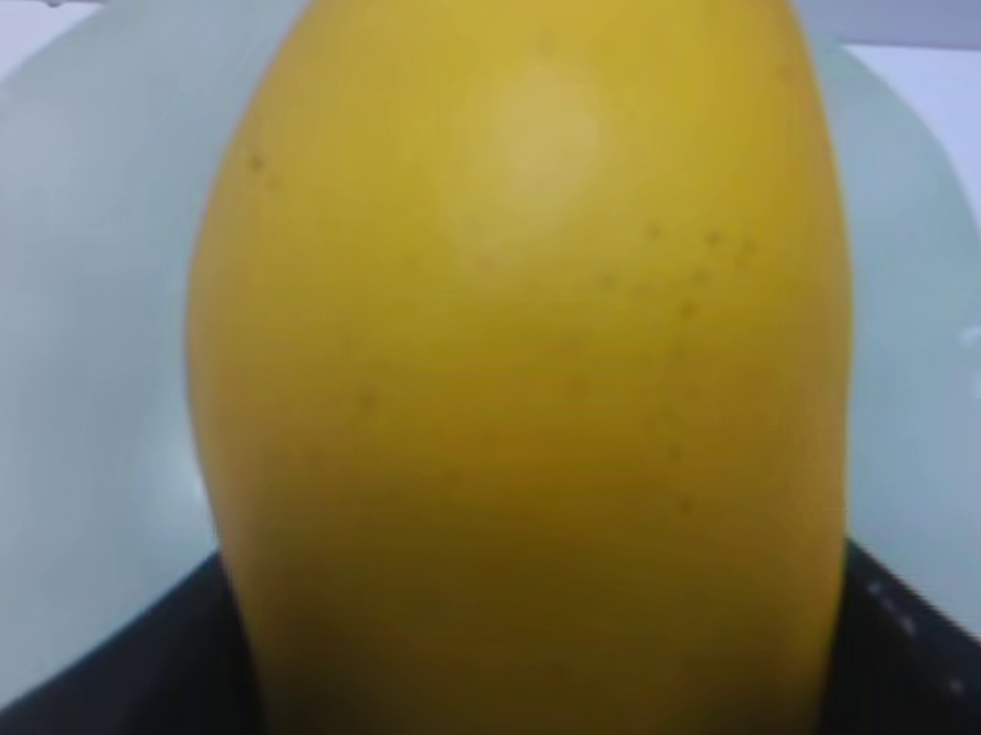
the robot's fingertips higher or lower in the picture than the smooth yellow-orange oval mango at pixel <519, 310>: lower
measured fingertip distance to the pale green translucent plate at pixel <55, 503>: 10.3 cm
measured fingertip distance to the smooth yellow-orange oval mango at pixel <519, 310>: 6.1 cm
